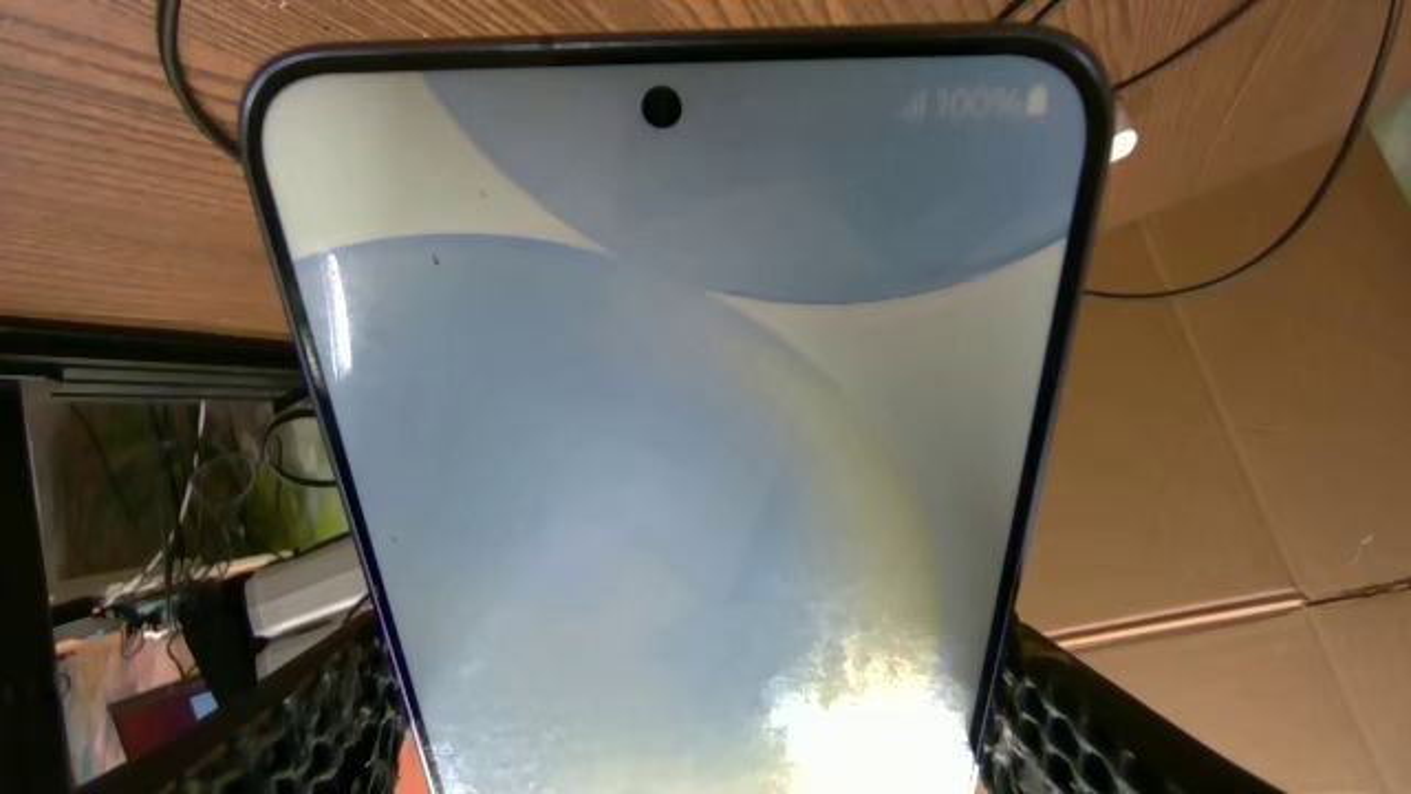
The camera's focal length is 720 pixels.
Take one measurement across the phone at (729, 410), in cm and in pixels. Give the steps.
Physical size ≈ 7.4 cm
Edges: (318, 410), (1052, 410)
Size in the image = 1052 - 318 = 734 px
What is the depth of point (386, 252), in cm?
6.6
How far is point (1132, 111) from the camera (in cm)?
49.7
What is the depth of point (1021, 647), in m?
0.09
